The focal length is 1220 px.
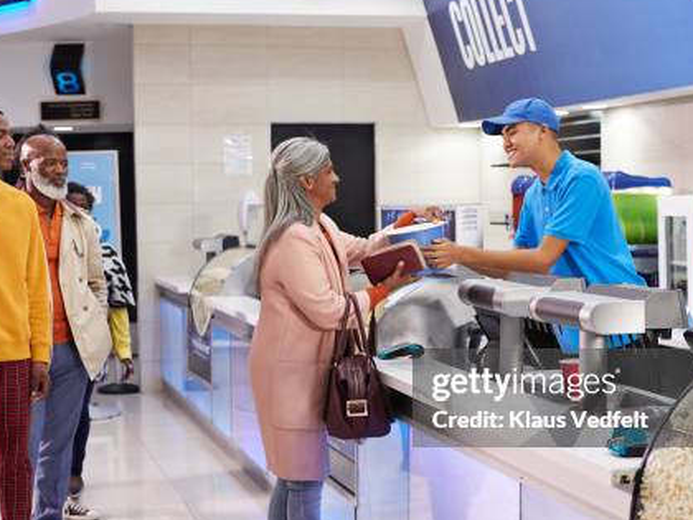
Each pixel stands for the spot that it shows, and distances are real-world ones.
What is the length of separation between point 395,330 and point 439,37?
522 centimetres

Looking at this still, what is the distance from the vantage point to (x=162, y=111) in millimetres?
9398

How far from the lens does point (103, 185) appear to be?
9665mm

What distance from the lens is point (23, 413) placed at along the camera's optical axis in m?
4.18

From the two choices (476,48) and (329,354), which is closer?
(329,354)

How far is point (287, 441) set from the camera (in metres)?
3.77

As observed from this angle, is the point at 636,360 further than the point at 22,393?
No

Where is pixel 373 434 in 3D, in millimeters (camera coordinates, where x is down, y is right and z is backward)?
(530, 82, -3699)

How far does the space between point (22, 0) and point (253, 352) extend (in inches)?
265

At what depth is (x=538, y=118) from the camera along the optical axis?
378 centimetres

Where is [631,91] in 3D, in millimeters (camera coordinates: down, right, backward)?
(-881, 1491, -6465)

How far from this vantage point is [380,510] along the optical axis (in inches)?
160

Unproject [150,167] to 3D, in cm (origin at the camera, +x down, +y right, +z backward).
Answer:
(-71, -150, -940)

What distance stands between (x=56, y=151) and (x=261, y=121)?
496 cm

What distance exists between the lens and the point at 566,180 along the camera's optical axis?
3.73 meters

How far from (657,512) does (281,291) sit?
180 cm

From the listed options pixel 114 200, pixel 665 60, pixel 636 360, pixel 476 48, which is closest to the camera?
pixel 636 360

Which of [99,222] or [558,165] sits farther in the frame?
[99,222]

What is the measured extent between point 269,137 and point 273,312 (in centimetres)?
594

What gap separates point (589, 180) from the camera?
3.70 m

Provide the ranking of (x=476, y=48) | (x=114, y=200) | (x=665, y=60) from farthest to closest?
(x=114, y=200) → (x=476, y=48) → (x=665, y=60)

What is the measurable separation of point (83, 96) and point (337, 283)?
7608 millimetres

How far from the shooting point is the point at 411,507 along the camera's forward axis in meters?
3.74
